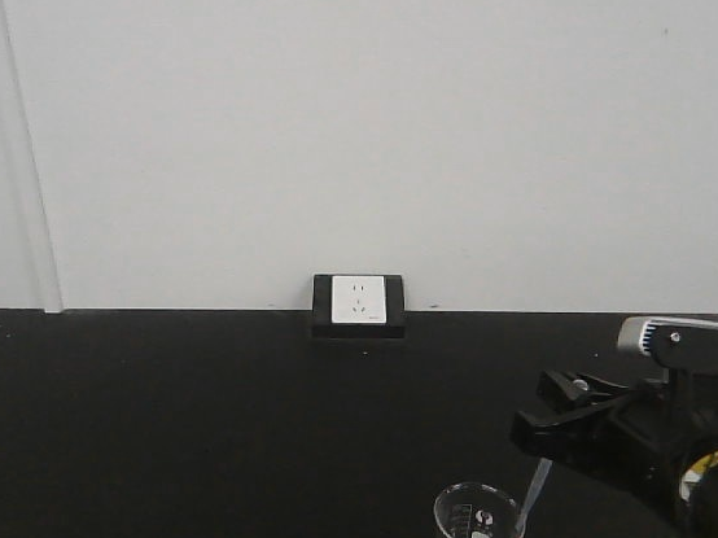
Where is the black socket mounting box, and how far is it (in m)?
(395, 327), 0.992 m
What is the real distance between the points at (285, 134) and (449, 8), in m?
0.290
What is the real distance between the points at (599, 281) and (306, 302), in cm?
49.1
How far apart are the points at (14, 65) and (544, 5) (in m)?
0.754
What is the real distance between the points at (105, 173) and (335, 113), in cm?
36.8
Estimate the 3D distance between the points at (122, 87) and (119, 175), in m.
0.133
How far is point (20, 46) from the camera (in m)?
0.906
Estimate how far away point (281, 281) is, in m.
1.063
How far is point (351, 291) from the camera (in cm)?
102.0
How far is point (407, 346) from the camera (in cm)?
99.0
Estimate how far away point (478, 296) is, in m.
1.064
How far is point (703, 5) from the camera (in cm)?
87.1
